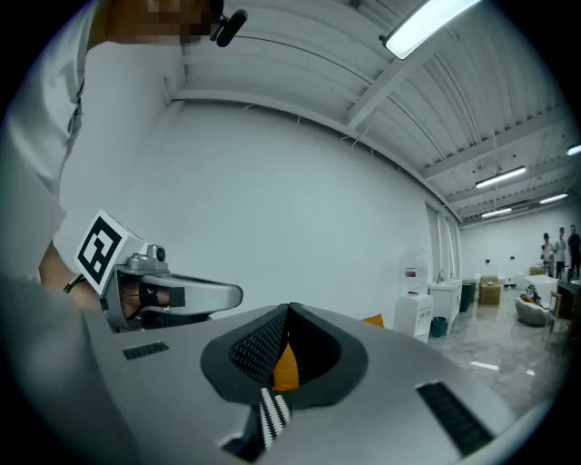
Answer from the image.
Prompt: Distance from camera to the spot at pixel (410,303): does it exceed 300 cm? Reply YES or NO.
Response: NO.

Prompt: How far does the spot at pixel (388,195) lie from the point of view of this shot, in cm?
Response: 163.1 cm.

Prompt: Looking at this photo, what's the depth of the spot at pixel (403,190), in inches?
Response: 71.9 in.

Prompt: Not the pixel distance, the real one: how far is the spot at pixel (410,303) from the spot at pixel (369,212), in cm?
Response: 114.1 cm.

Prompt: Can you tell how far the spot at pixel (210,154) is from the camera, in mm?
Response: 973 mm.

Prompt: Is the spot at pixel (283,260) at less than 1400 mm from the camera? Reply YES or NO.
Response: YES.

